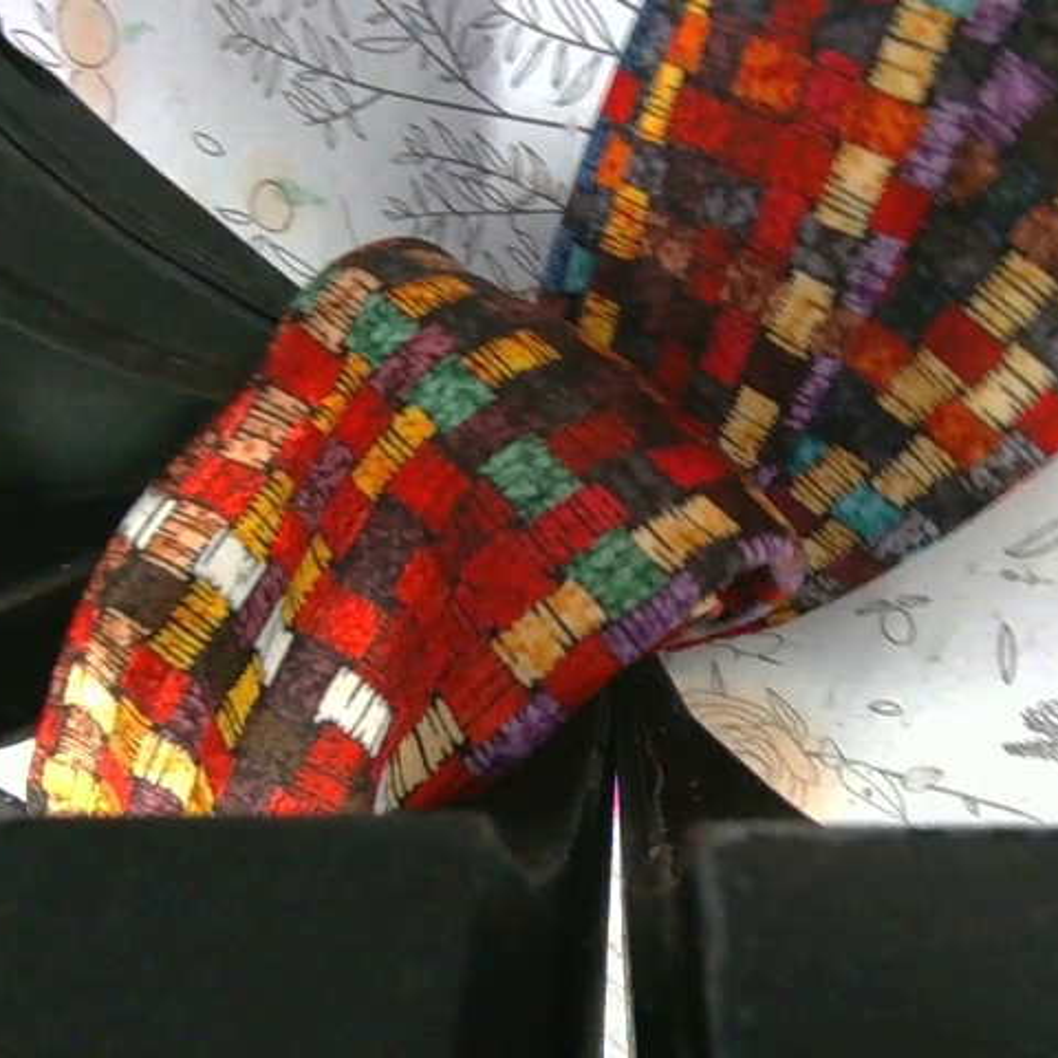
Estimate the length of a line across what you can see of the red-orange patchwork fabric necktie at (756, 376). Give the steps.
Actual size ≈ 6.3 cm
Endpoints: (584, 168), (904, 556)
Apparent size = √((904 - 584)² + (556 - 168)²) = 503 px
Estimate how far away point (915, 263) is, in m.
0.102
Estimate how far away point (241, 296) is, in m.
0.101
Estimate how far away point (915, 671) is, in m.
0.133
